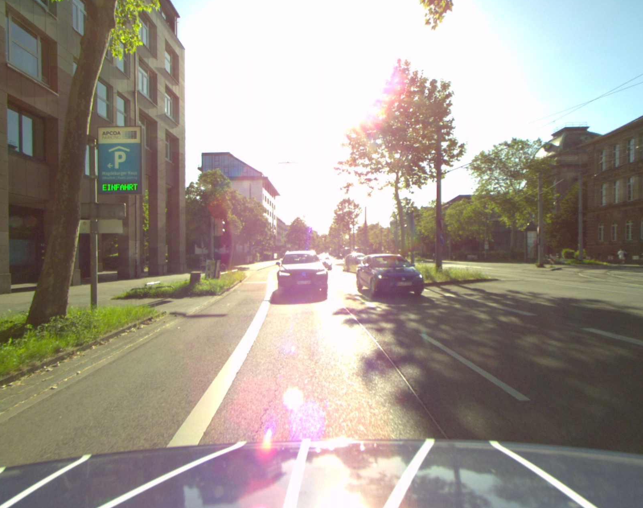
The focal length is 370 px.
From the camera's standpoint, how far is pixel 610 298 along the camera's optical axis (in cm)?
1172

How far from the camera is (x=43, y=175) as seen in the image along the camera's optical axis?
48.8 ft

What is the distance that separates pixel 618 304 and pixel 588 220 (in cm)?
5075

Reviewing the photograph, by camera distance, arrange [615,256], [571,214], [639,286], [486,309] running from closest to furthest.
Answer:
[486,309] < [639,286] < [615,256] < [571,214]

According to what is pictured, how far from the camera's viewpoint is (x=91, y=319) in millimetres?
7154

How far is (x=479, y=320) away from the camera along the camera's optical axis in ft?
28.5

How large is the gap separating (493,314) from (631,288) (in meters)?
9.20

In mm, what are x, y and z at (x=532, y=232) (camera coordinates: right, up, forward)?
(26357, 2624, 47236)

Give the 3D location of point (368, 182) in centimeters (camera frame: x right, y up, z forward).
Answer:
(299, 459, 2398)

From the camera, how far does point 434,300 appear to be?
39.8ft

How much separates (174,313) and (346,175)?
17.7m

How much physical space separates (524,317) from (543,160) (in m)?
48.2

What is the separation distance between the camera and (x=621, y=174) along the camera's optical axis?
154 ft

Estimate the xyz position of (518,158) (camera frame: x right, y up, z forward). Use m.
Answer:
(25.91, 12.63, 49.81)

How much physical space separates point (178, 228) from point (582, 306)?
25919 mm

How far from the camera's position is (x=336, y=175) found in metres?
25.4

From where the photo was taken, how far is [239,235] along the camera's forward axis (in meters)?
46.1

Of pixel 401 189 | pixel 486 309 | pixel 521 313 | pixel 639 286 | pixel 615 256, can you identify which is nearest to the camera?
pixel 521 313

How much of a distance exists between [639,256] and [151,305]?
162ft

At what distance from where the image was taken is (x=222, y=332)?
795cm

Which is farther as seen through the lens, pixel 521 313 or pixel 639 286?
pixel 639 286

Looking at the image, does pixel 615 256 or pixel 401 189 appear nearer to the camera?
pixel 401 189
